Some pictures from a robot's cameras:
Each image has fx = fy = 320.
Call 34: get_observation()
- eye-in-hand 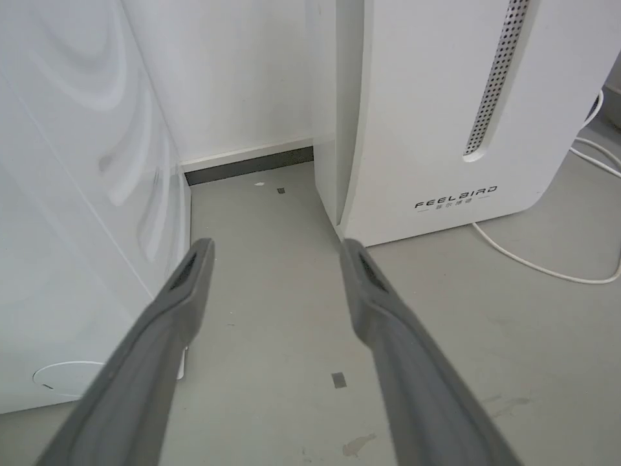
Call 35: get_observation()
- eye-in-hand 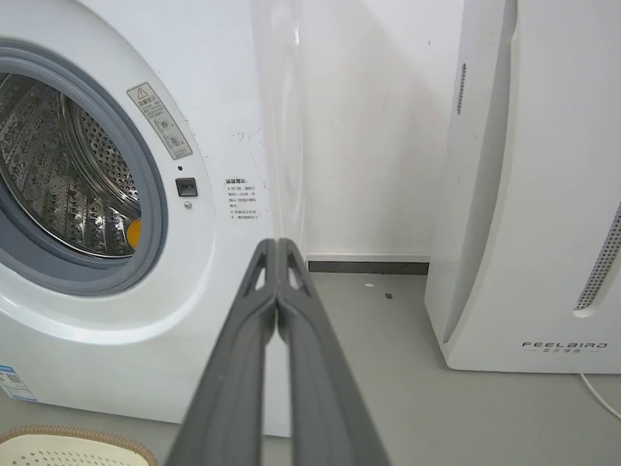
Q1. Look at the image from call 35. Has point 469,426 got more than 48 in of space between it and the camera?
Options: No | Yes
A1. No

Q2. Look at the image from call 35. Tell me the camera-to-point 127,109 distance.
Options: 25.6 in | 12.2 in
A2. 12.2 in

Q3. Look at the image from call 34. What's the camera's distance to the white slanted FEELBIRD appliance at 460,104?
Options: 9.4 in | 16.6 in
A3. 16.6 in

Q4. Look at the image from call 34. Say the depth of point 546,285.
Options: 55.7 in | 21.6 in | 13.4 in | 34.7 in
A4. 21.6 in

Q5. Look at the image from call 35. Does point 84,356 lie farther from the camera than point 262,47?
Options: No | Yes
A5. Yes

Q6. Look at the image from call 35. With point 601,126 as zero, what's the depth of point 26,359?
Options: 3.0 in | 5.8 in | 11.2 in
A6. 3.0 in

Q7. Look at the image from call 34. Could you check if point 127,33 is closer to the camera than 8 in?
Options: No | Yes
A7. No

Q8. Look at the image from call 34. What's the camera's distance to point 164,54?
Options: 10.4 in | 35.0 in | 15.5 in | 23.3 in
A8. 23.3 in

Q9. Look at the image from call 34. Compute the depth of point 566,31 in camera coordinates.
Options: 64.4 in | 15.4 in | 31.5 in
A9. 15.4 in

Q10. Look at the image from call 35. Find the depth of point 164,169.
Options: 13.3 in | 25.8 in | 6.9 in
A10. 13.3 in

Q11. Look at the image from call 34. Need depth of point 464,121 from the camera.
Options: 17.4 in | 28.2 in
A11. 17.4 in

